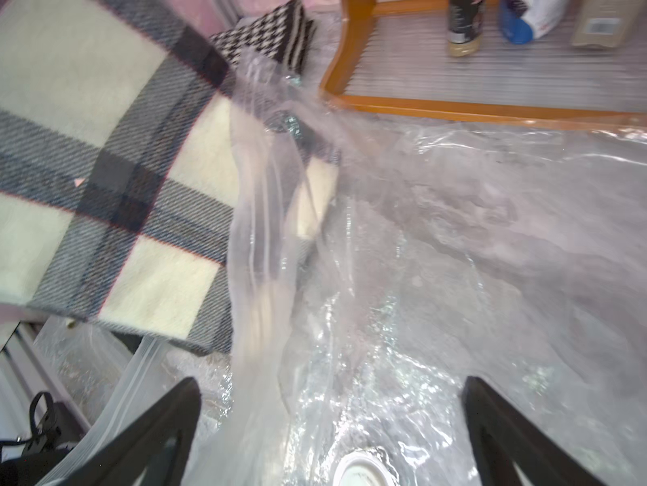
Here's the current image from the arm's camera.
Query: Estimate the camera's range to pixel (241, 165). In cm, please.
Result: approx. 27.9 centimetres
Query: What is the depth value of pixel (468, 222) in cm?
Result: approx. 27.6 centimetres
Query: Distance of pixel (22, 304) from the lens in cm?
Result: approx. 20.0 centimetres
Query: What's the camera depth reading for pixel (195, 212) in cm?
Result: approx. 25.6 centimetres
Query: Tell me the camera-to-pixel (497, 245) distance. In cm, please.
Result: approx. 25.7 centimetres
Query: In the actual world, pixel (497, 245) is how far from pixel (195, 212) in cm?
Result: approx. 28.6 centimetres
